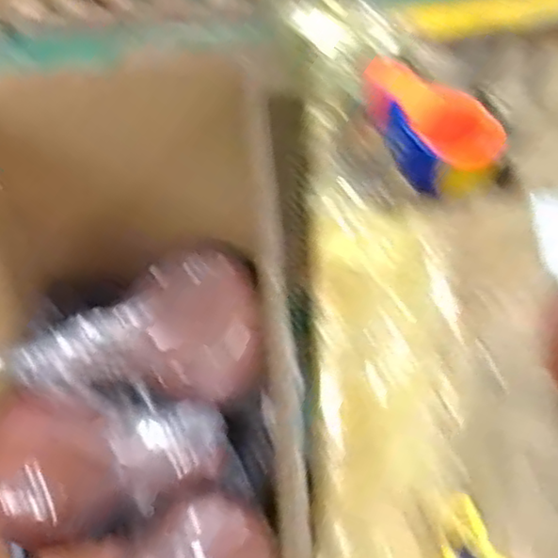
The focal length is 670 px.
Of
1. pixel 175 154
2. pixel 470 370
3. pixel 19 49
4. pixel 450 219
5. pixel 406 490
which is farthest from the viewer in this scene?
pixel 19 49

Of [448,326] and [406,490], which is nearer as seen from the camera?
[406,490]

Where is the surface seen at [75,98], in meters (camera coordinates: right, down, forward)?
(-0.233, -0.208, 0.758)

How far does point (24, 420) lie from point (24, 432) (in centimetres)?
1.4

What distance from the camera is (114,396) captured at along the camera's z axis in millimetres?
717

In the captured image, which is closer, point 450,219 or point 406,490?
point 406,490

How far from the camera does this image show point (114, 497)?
25.87 inches

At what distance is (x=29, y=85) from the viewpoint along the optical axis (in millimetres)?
756

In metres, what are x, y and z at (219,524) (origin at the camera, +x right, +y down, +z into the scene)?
(-0.057, 0.237, 0.648)

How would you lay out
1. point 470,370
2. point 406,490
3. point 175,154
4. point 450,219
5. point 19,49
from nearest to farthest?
1. point 406,490
2. point 470,370
3. point 450,219
4. point 175,154
5. point 19,49

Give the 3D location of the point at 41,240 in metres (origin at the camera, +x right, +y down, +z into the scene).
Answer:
(-0.300, -0.049, 0.838)

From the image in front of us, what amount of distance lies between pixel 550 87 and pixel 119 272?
1.860ft

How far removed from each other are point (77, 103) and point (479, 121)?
1.478ft

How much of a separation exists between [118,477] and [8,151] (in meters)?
0.411

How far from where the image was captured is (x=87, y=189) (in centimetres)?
81.5

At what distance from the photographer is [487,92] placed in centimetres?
83.6

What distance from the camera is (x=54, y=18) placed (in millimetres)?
2059

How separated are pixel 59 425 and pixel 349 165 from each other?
16.65 inches

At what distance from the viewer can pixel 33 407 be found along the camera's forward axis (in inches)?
27.78

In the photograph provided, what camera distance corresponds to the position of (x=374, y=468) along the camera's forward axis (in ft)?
1.824

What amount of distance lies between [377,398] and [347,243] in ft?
0.559

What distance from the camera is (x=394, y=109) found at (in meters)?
0.747

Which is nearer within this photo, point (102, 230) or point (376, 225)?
point (376, 225)
